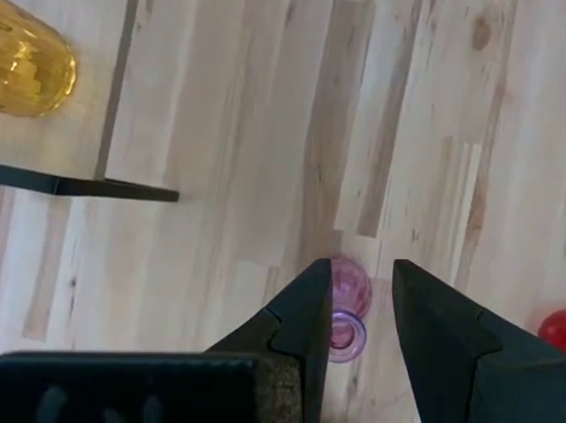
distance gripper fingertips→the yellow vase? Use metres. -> Close to 0.220 meters.
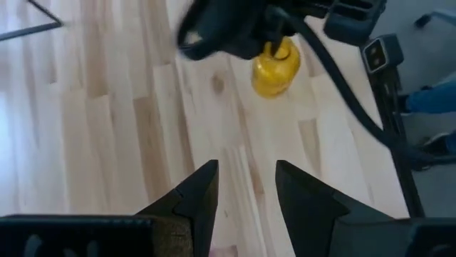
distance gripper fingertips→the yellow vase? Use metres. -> Close to 0.196 meters.
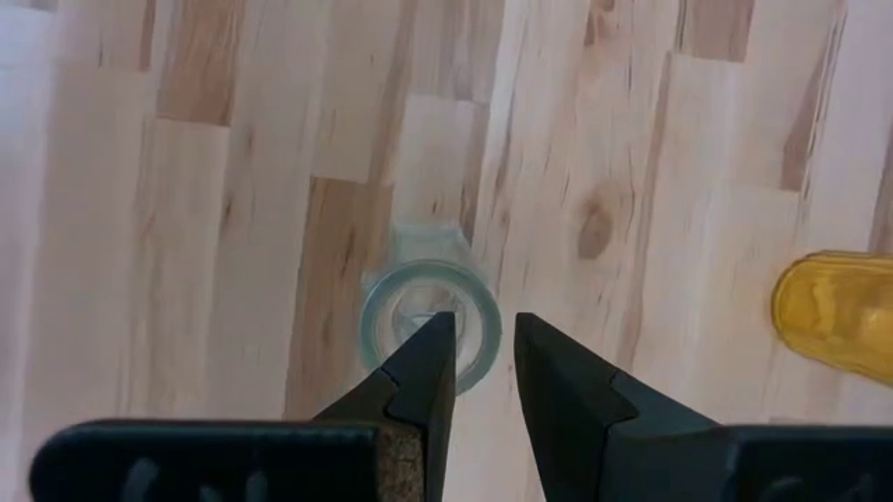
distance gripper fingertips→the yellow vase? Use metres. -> Close to 0.205 meters.
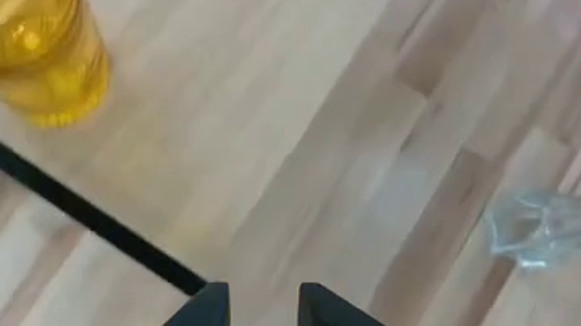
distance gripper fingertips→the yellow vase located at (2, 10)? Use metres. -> Close to 0.159 meters.
